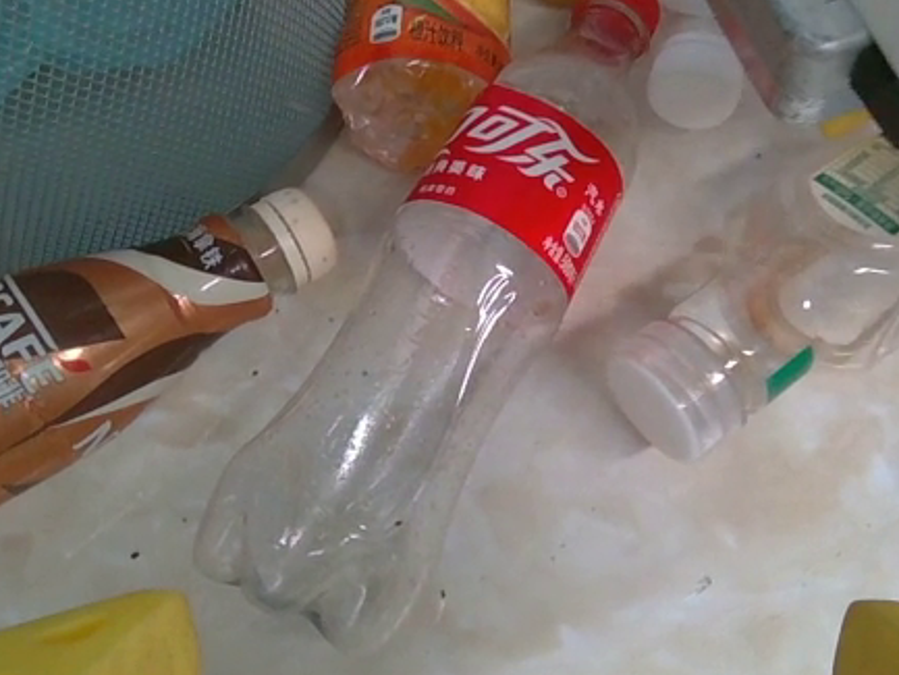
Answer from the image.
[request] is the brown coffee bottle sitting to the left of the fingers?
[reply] Yep
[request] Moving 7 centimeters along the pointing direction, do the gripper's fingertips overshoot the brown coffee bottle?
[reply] Nope
